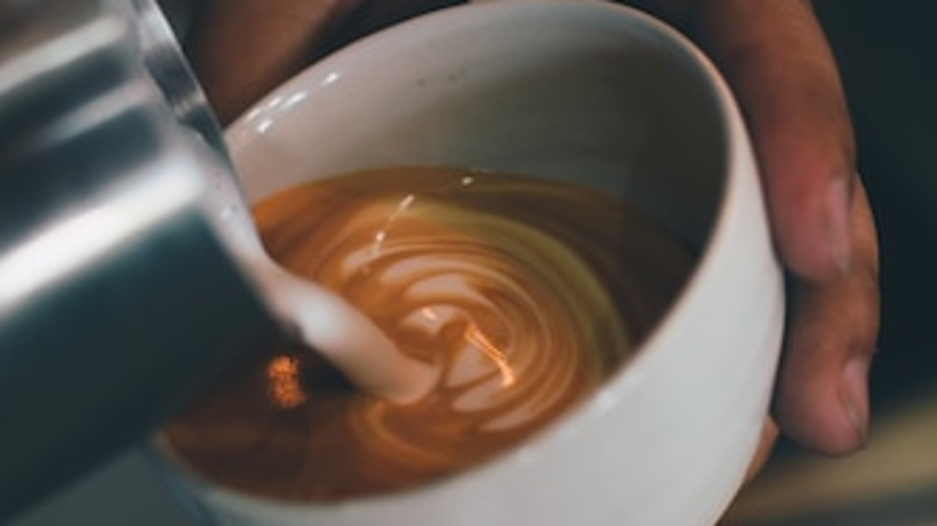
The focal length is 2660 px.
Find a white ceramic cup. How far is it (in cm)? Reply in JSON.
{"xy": [642, 412], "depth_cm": 36.4}
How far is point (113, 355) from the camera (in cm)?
35.2
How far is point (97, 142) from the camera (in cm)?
34.4
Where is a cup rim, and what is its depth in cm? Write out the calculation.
Pixel: (623, 372)
Edges: (302, 518), (662, 23)
Size in the image = √((662 − 302)² + (518 − 23)²) = 612 px
Physical size ≈ 8.8 cm
Distance = focal length × physical size ÷ size in the image = 2660 × 8.8 ÷ 612 = 38.2 cm
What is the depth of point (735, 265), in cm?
37.3
